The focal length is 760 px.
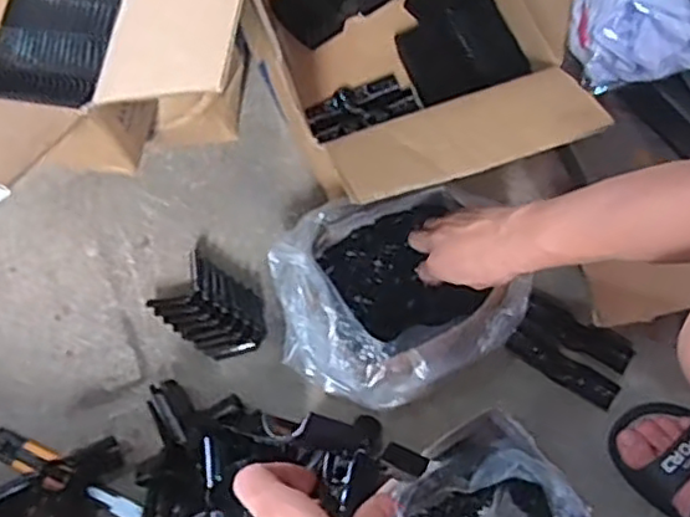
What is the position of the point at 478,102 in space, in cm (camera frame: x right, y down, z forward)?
(13.9, -16.2, 78.5)

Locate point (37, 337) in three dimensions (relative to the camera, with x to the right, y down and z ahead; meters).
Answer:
(-0.349, 0.091, 0.898)

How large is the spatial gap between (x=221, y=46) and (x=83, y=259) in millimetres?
382

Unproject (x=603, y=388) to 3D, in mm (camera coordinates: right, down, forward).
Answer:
(283, 142, 806)

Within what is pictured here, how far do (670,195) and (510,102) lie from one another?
274 millimetres

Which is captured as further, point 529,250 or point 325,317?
point 325,317

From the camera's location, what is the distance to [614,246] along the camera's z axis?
56.2 centimetres

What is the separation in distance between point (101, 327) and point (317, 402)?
0.876ft

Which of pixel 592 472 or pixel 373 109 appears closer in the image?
pixel 592 472

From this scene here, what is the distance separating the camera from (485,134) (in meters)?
0.734

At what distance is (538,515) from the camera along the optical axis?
29.61 inches

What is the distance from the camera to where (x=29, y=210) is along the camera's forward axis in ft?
3.183

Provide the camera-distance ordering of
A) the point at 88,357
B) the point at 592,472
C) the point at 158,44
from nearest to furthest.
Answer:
the point at 158,44
the point at 592,472
the point at 88,357

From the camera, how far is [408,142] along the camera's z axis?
0.748m

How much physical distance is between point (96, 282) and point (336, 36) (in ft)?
1.361

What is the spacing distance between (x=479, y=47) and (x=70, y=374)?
60.2 centimetres

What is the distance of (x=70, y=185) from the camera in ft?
3.208

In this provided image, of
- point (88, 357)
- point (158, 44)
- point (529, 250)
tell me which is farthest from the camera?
point (88, 357)

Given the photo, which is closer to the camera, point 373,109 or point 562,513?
point 562,513

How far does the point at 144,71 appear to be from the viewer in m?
0.691

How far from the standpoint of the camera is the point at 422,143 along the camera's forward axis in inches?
29.32

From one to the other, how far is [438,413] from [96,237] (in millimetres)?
459

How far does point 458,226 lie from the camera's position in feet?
2.303
